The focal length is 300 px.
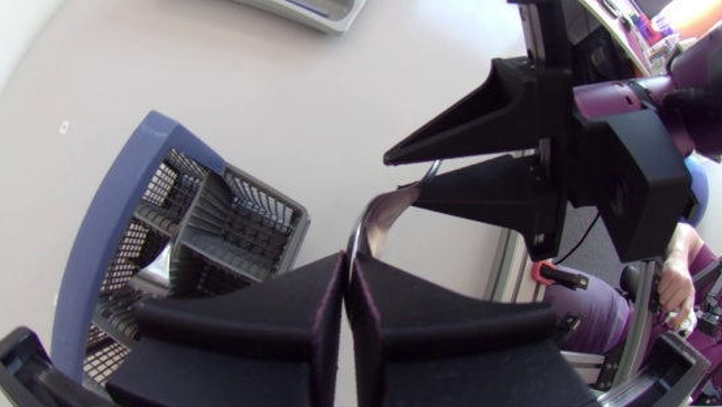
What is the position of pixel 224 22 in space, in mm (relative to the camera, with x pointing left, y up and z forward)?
(186, 246, 319)

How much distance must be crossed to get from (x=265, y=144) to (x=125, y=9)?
14.13 inches

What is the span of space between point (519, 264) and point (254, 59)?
421 millimetres

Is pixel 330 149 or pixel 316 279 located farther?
pixel 330 149

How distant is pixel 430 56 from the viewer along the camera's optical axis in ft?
1.279

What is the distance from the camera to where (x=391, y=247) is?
1.081 feet

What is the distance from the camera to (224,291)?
0.271 metres

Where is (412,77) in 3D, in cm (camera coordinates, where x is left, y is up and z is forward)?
(-7.2, 17.1, 37.4)

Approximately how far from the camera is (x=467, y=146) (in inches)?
4.88

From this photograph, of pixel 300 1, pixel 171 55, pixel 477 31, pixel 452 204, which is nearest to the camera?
pixel 452 204

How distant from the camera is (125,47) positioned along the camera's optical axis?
276 mm

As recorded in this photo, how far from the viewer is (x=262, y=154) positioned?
308 millimetres

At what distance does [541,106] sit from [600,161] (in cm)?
4.3

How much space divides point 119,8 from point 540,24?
1.826 feet

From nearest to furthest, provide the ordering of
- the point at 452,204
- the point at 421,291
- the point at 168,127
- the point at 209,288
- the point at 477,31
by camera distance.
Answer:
1. the point at 421,291
2. the point at 168,127
3. the point at 452,204
4. the point at 209,288
5. the point at 477,31

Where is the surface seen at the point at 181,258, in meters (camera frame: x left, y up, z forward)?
(0.130, -0.043, 0.186)

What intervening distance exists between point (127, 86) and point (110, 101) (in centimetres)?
3.1

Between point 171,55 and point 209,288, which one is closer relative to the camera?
point 209,288

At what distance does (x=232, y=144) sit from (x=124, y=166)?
22.9 cm

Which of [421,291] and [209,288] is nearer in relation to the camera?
[421,291]

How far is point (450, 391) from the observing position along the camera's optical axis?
0.035m

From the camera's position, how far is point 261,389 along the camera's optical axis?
0.034 metres

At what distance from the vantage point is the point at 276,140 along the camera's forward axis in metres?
0.315
